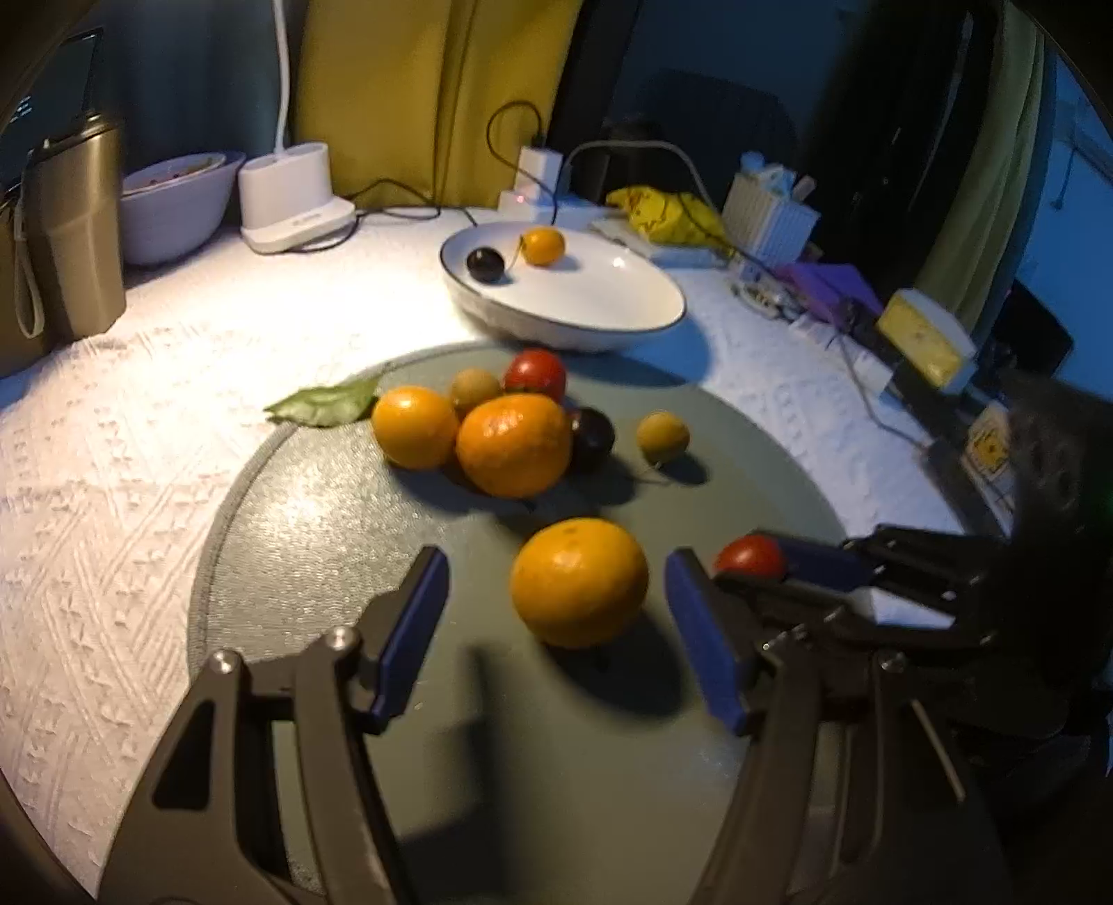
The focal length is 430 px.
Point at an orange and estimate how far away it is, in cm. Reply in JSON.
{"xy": [579, 582], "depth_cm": 11.1}
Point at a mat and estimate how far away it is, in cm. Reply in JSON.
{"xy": [314, 557], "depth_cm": 13.2}
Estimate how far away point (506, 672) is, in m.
0.125
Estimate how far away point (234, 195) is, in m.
0.260
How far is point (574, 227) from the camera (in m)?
0.415
